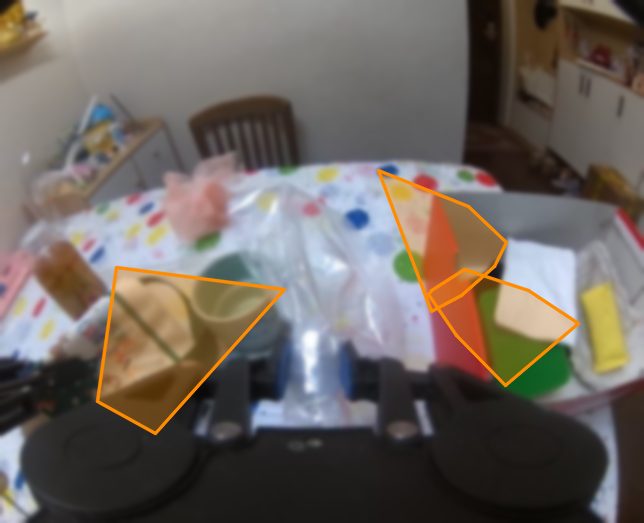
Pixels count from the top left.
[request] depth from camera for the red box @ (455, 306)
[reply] 21.2 cm.
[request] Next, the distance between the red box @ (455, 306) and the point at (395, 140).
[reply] 111.2 cm.
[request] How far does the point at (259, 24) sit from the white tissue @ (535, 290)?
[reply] 114.6 cm.
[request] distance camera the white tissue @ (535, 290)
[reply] 22.1 cm.
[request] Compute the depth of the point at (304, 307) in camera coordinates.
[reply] 14.2 cm.
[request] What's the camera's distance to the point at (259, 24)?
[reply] 78.6 cm.
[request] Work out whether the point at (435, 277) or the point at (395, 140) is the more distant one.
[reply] The point at (395, 140).
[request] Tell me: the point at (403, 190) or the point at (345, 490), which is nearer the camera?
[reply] The point at (345, 490).
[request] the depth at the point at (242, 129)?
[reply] 109.0 cm.
